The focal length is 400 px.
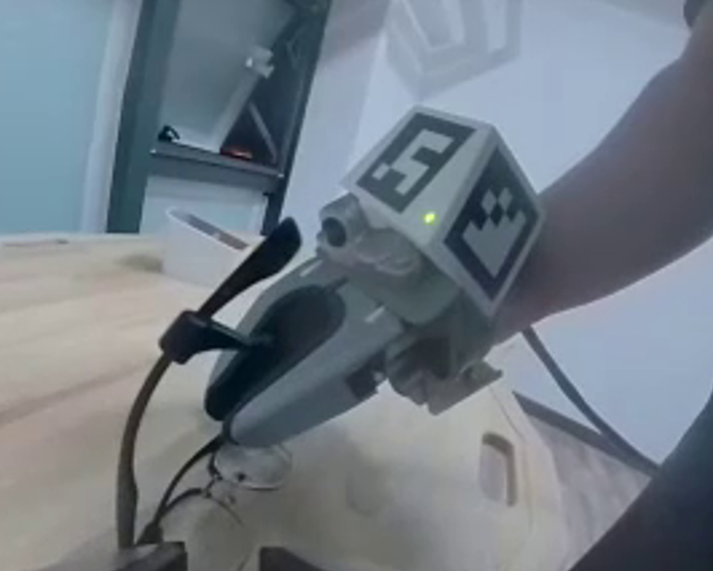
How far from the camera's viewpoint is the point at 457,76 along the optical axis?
2.75 m

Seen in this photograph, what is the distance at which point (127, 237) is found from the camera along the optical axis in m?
0.71

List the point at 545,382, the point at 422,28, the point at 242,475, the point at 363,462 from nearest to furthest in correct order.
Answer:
the point at 242,475 → the point at 363,462 → the point at 422,28 → the point at 545,382

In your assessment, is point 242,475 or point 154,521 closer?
point 154,521

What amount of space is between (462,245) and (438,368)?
72 mm

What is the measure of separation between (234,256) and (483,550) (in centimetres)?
45.5

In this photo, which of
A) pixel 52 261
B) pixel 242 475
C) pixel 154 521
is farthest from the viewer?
pixel 52 261

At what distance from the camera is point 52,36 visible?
752 mm

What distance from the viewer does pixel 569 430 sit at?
2756 mm

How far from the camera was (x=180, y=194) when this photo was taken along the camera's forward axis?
1.38 meters

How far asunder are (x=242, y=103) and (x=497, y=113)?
1685 mm

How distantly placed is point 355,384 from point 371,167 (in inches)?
4.63

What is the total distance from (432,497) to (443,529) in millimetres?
31

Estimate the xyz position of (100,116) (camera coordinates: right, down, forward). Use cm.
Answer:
(-68.2, -51.3, 96.5)

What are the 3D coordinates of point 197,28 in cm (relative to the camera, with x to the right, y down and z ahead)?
(-53.5, -101.0, 136.5)

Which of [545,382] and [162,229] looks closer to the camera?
[162,229]

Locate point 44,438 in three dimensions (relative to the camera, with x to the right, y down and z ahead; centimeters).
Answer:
(-17.5, 8.6, 17.2)

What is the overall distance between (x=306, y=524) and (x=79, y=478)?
0.13 m

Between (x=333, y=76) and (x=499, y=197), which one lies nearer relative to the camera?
(x=499, y=197)

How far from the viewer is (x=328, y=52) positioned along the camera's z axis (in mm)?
1858

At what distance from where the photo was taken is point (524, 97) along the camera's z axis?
2.66 metres

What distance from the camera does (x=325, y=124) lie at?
1.90 metres

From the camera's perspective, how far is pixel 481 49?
105.19 inches
